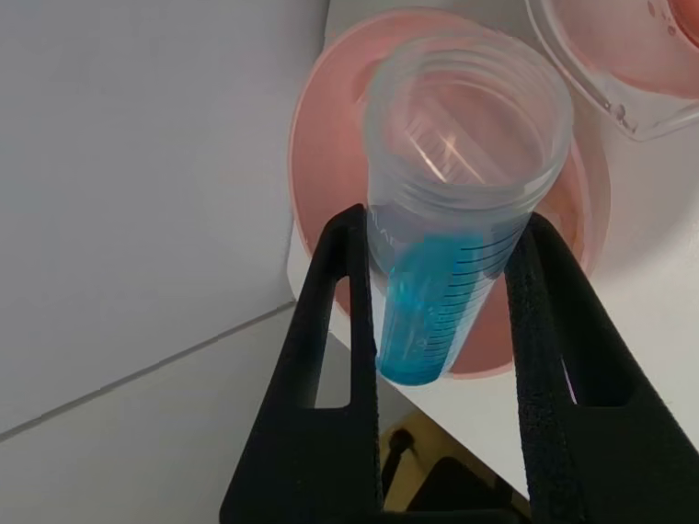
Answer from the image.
Question: Give me the depth of the pink bowl at [322, 148]. Roughly is fine. Write numbers in words.
Answer: eleven inches

Question: Depth of the surface at [97, 431] from the viewer? Roughly is fine. Write numbers in words.
Answer: fifteen inches

Question: Say how much deeper the surface at [94, 514] sits than the surface at [34, 169]. Roughly is fine. Write numbers in words.
Answer: seven inches

Question: From this vantage point, how far off is the surface at [463, 234]? Roughly is fine. Write numbers in words.
Answer: four inches

